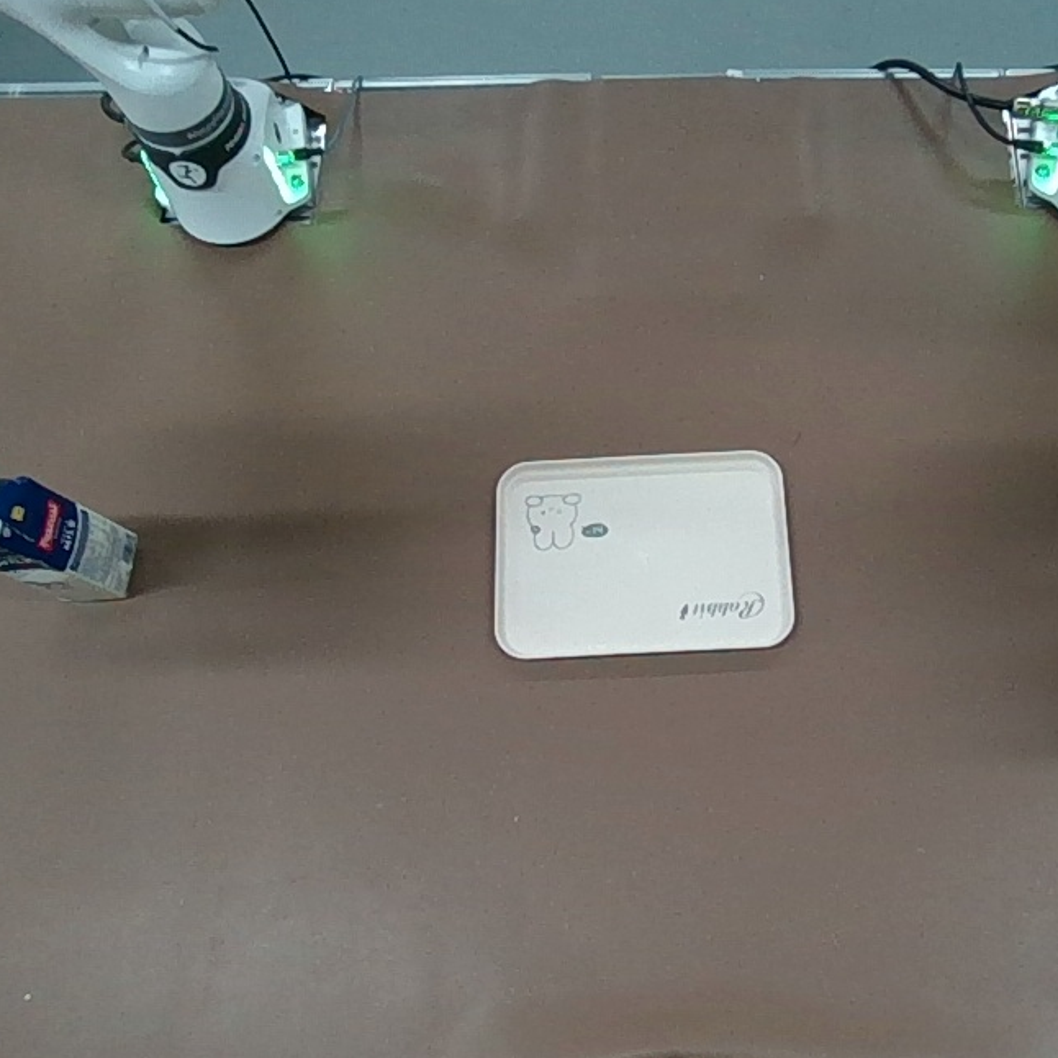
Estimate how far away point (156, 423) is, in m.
1.205
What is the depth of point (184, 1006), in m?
0.988
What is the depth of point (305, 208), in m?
1.299
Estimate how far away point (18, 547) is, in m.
0.972
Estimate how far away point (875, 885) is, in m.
1.012
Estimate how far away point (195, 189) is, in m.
1.200
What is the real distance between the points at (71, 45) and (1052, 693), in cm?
112.8
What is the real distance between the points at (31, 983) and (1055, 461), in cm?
113.7
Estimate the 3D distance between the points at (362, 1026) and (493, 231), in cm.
87.4
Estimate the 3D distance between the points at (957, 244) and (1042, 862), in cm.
70.2
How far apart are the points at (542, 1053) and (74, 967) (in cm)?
44.7
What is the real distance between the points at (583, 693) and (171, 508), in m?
0.498
